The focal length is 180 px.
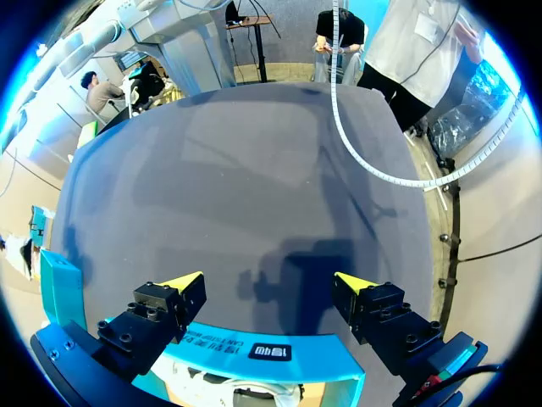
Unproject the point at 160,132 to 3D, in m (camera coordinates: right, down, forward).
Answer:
(-0.340, -0.233, 0.447)

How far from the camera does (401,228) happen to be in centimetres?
28.8

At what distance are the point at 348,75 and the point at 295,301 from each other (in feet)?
5.785

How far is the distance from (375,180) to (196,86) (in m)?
0.895

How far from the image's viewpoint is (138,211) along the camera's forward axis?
36.3 centimetres

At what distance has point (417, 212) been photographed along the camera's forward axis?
0.293 m

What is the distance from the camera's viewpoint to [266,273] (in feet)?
0.962

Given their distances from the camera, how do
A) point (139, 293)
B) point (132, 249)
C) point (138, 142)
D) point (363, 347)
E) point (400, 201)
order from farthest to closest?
point (138, 142) → point (132, 249) → point (400, 201) → point (363, 347) → point (139, 293)

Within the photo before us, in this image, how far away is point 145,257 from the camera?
0.323 meters

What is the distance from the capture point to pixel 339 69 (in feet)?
4.298

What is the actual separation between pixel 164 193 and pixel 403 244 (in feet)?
1.740

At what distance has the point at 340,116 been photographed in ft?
1.283

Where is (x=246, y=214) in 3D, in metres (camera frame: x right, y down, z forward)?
(-0.044, 0.012, 0.332)

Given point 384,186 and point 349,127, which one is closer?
point 384,186

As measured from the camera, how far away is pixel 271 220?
1.059 feet

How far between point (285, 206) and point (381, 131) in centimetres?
32.5

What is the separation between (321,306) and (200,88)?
100.8 centimetres

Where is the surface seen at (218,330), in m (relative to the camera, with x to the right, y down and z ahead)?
(-0.091, 0.216, 0.253)

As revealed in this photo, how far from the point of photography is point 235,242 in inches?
12.44

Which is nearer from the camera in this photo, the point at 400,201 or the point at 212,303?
the point at 212,303

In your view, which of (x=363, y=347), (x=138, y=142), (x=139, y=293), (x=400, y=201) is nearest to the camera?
(x=139, y=293)

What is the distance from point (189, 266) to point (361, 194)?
364 millimetres
